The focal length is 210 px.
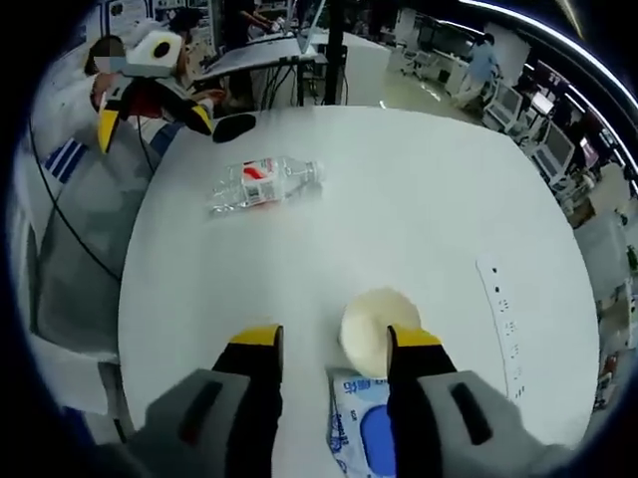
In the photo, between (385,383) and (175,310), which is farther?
(175,310)

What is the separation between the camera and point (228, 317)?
8.27 inches

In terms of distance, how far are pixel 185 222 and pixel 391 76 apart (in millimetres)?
4080

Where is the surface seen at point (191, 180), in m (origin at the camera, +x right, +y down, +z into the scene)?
(-0.252, -0.093, 0.313)

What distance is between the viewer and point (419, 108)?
7.244ft

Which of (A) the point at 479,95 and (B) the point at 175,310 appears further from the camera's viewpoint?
(A) the point at 479,95

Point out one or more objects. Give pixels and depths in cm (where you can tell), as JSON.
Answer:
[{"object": "cup", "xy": [375, 330], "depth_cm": 14.5}, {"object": "packet", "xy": [359, 434]}, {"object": "socket strip", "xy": [504, 330]}, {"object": "bottle", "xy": [264, 184], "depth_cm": 25.7}]

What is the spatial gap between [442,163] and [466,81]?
3392 millimetres

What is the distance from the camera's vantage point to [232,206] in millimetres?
276

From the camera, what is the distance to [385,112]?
1.571 feet

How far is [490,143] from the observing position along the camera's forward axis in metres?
0.49

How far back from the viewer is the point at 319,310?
22.5 centimetres

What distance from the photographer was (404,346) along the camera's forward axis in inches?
3.31

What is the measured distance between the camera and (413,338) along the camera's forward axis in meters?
0.09

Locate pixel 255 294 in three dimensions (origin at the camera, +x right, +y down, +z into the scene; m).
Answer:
(-0.088, 0.073, 0.228)

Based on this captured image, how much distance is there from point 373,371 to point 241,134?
1.513ft

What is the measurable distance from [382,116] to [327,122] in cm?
15.4

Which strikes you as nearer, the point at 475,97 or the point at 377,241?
the point at 377,241
